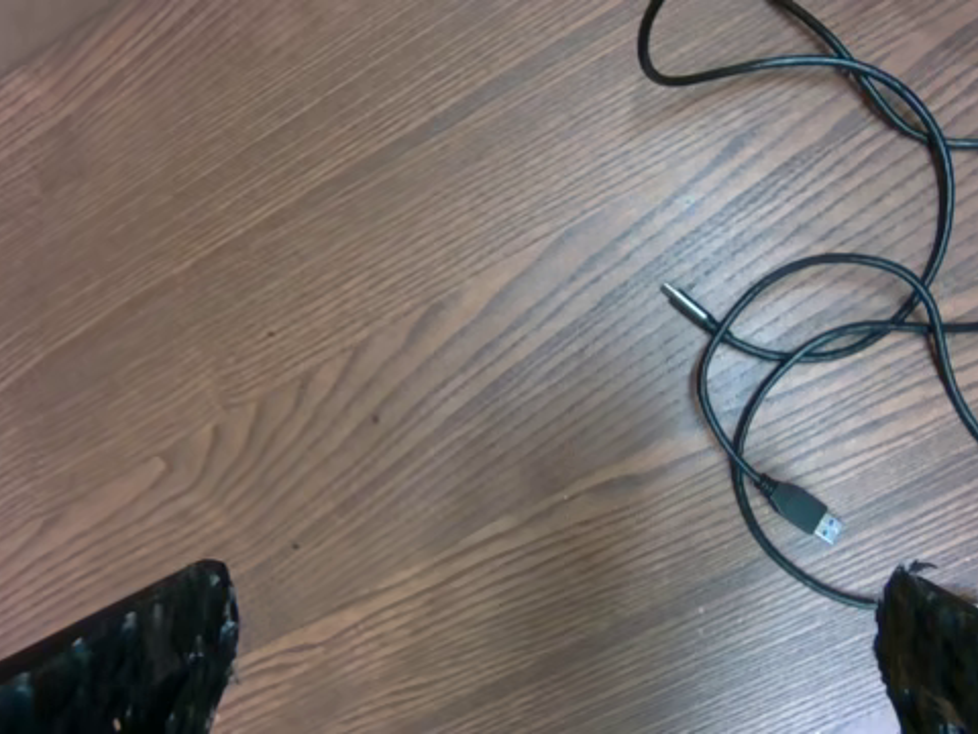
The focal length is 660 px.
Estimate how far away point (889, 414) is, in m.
0.324
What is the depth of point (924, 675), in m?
0.085
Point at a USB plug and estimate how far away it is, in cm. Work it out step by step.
Pixel: (797, 506)
Edges: (760, 481), (838, 533)
Span in the image = √((838 − 760)² + (533 − 481)²) = 94 px
Actual span ≈ 4.5 cm
Distance = focal length × actual span ÷ span in the image = 660 × 4.5 ÷ 94 = 31.6 cm
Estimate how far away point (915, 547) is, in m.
0.320
